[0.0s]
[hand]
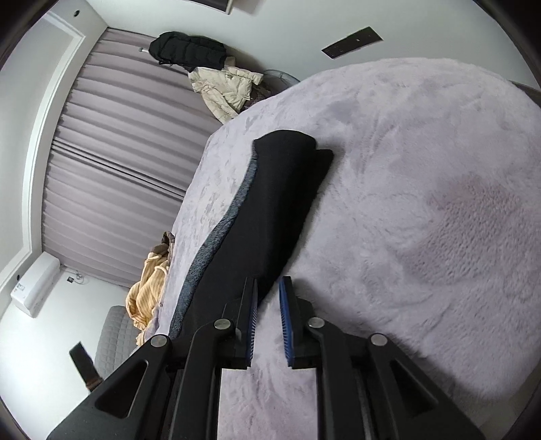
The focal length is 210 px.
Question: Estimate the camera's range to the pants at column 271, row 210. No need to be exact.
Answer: 5 inches

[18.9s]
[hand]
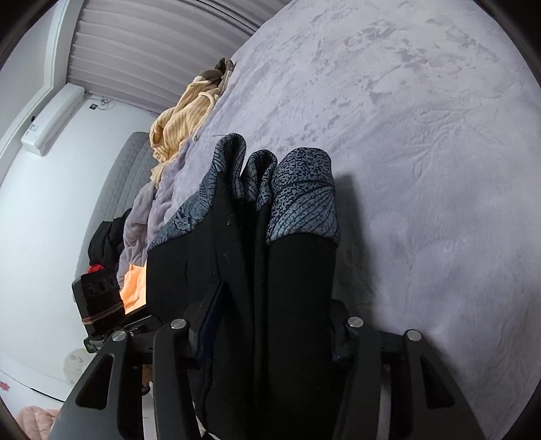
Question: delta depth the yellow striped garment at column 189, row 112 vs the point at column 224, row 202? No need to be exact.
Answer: 26 inches

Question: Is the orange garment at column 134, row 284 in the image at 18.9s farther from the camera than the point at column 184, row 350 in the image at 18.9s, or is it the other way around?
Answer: The orange garment at column 134, row 284 in the image at 18.9s

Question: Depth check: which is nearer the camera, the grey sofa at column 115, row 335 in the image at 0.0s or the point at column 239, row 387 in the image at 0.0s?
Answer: The point at column 239, row 387 in the image at 0.0s

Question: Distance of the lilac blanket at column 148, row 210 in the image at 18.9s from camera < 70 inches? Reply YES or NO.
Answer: YES

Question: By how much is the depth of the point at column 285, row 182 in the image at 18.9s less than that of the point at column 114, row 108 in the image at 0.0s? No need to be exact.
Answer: 48 inches

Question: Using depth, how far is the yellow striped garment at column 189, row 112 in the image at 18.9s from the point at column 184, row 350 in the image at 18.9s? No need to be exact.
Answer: 38 inches

